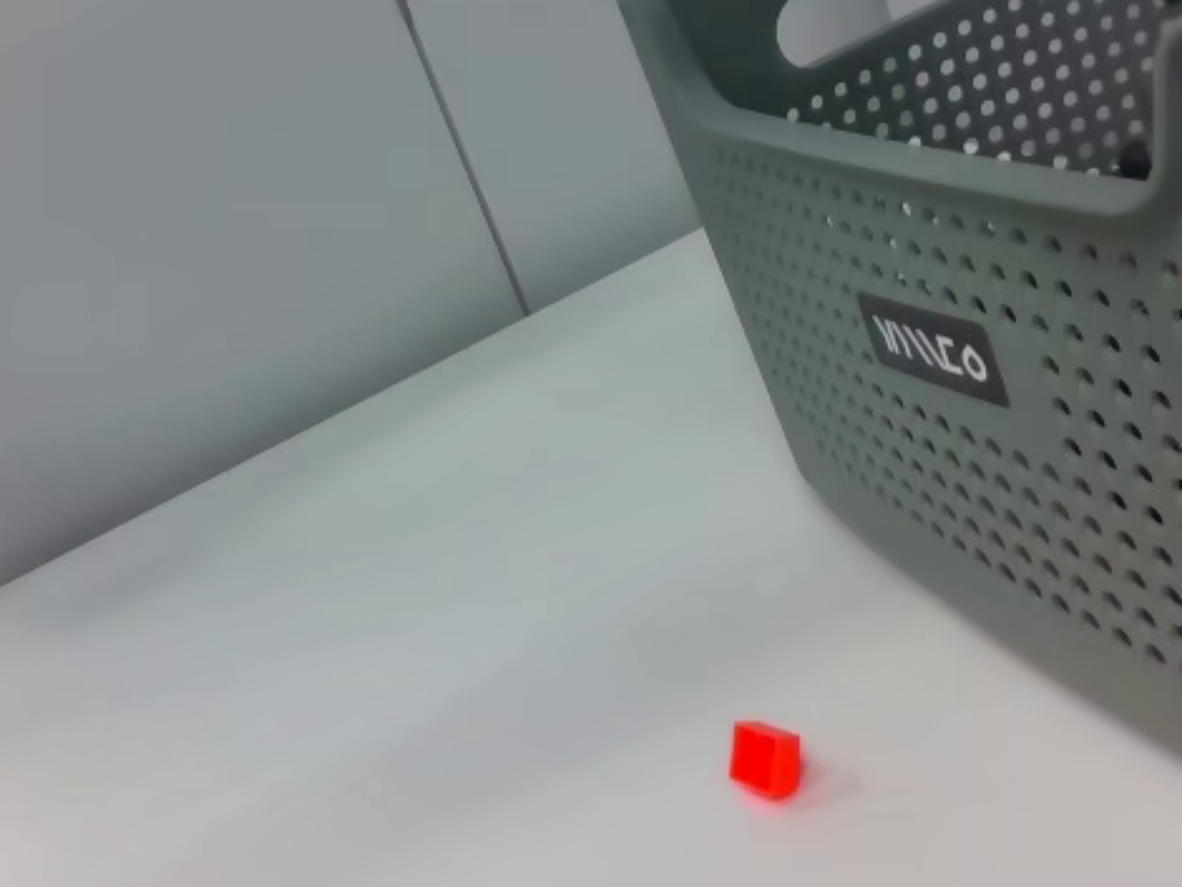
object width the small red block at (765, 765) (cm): 1.9
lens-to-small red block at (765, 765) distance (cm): 41.4
